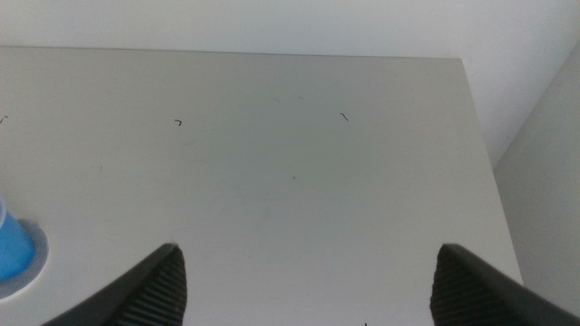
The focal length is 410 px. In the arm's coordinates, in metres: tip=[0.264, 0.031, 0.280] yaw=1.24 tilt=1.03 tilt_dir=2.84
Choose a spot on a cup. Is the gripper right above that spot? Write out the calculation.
Cup: pixel (9, 249)
Spot straight below the gripper: below the image
Offset right in the image ≈ -0.281 m
Offset up in the image ≈ 0.125 m
Image right, in the arm's axes = (cos(yaw), sin(yaw)) = (cos(1.24), sin(1.24)) = (0.325, 0.946)
Image up, in the arm's axes = (-sin(yaw), cos(yaw)) = (-0.946, 0.325)
Move = offset right × image right + offset up × image up = -0.281 × (0.325, 0.946) + 0.125 × (-0.946, 0.325) = (-0.210, -0.225) m
New position = tip + move = (0.264, 0.031) + (-0.210, -0.225) = (0.054, -0.194) m
Distance to move = √((-0.210)² + (-0.225)²) = 0.308 m
Lined up (within 0.02 m)? 0.308 ≥ 0.02, so no
